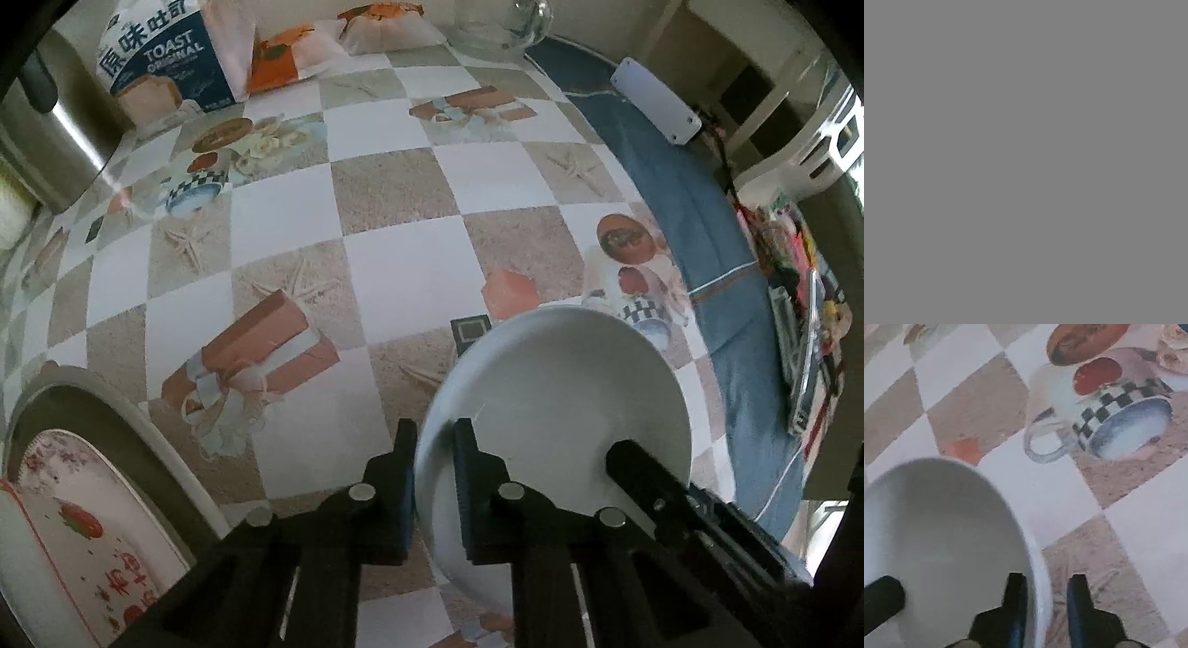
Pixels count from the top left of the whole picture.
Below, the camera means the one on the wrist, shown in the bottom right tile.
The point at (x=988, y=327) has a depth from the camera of 9 inches.
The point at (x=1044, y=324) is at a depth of 8 inches.
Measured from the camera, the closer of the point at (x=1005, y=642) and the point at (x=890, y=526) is the point at (x=1005, y=642).
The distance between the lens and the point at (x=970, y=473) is 5 inches.
